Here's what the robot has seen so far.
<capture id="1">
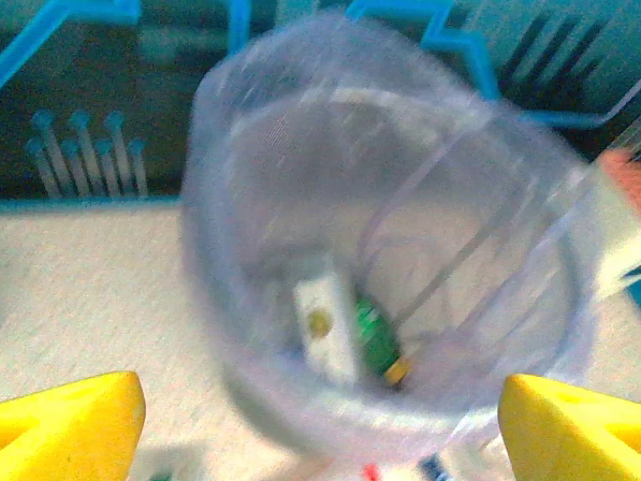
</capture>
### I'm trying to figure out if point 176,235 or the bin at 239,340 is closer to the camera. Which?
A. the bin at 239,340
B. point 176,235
A

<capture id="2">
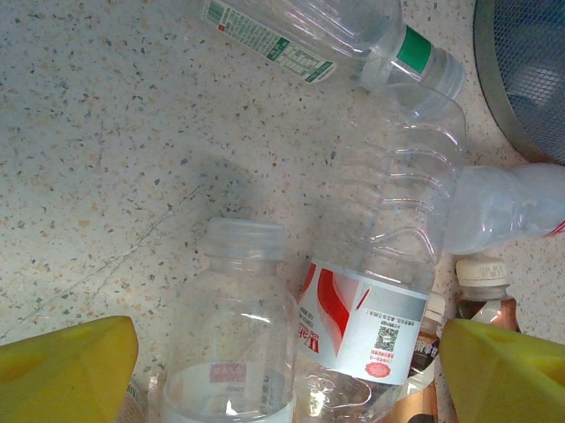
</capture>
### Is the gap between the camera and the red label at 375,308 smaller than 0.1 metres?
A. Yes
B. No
B

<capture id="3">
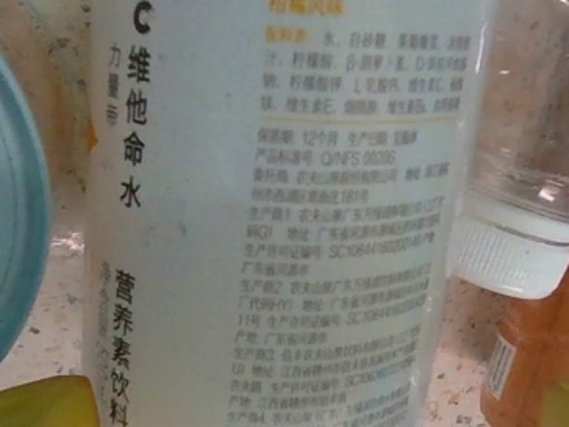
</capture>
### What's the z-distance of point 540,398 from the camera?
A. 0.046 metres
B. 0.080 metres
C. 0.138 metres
C

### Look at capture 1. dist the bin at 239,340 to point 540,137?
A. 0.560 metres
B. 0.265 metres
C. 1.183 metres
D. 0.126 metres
B

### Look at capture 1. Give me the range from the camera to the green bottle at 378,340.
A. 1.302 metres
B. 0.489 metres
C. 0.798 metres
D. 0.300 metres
B

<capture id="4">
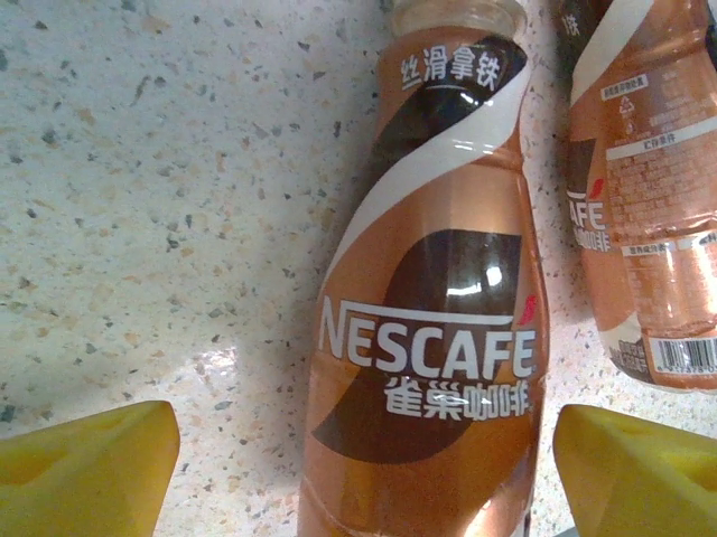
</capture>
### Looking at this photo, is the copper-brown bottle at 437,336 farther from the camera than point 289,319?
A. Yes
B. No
B

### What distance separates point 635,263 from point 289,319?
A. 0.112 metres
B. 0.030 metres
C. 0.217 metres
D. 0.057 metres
A

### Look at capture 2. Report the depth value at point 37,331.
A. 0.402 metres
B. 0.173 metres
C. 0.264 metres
B

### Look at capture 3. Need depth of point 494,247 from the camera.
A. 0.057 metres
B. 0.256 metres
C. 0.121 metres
C

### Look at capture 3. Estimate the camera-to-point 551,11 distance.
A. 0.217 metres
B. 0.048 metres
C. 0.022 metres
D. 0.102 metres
D

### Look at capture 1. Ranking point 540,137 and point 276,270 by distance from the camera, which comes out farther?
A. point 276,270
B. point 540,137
A

